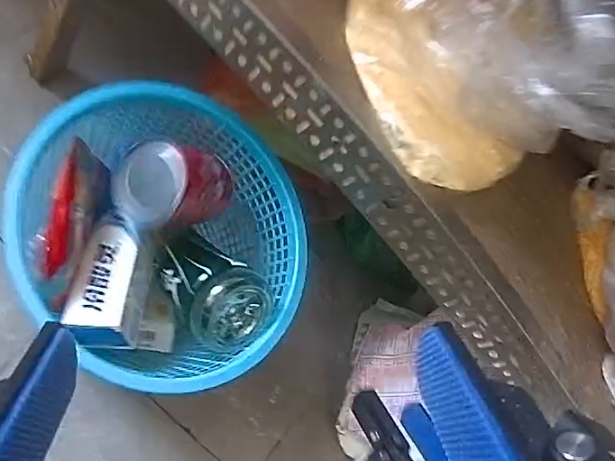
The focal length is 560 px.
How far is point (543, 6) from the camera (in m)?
0.241
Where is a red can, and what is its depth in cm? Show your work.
Pixel: (167, 183)
Opposite edges: (167, 141), (176, 225)
Span in the image = sqrt((176 - 167)^2 + (225 - 141)^2) = 84 px
Physical span: about 6.9 cm
Depth = focal length * physical span / span in the image = 560 * 6.9 / 84 = 46.0 cm
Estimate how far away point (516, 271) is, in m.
0.377
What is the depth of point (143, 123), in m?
0.487
